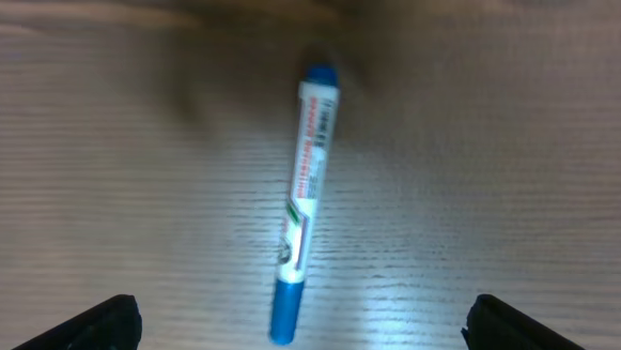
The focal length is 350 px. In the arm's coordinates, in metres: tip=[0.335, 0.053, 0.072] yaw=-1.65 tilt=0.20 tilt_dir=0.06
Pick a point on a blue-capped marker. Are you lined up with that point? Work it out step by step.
Blue-capped marker: pixel (320, 92)
Where the gripper would land: (299, 227)
Offset right in the image ≈ 0.007 m
Offset up in the image ≈ 0.060 m
Image right, in the arm's axes = (cos(yaw), sin(yaw)) = (cos(-1.65), sin(-1.65)) = (-0.079, -0.997)
Image up, in the arm's axes = (-sin(yaw), cos(yaw)) = (0.997, -0.079)
Move = offset right × image right + offset up × image up = 0.007 × (-0.079, -0.997) + 0.060 × (0.997, -0.079) = (0.059, -0.012) m
New position = tip + move = (0.335, 0.053) + (0.059, -0.012) = (0.394, 0.041) m
Length of the move = √(0.059² + (-0.012)²) = 0.060 m
Lined up (within 0.02 m)? 0.060 ≥ 0.02, so no
